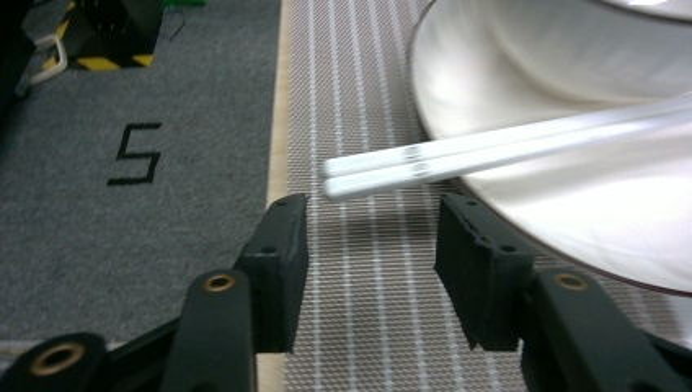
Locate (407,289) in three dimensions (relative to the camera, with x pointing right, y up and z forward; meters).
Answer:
(0.025, -0.037, 0.142)

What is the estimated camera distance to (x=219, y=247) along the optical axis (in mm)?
838

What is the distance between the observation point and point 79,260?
2.710 feet

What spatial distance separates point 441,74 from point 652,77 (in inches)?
3.21

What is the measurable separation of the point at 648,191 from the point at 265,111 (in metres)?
0.972

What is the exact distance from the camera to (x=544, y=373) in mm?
63

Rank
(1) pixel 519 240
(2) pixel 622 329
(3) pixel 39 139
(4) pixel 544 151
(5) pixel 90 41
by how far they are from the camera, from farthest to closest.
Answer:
1. (5) pixel 90 41
2. (3) pixel 39 139
3. (4) pixel 544 151
4. (1) pixel 519 240
5. (2) pixel 622 329

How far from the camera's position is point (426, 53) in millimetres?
169

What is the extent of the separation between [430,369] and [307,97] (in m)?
0.142

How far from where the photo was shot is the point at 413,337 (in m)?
0.134

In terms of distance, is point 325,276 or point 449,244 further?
point 325,276

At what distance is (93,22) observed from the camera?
1.136 meters

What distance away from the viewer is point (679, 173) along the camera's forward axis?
0.163 m

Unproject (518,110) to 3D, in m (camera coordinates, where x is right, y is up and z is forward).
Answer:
(0.088, 0.044, 0.180)

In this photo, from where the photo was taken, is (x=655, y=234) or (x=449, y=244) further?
(x=655, y=234)

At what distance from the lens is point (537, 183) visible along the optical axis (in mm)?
157

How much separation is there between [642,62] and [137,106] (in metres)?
1.177

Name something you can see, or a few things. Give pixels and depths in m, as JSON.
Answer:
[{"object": "white chopsticks", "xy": [490, 151], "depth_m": 0.125}]
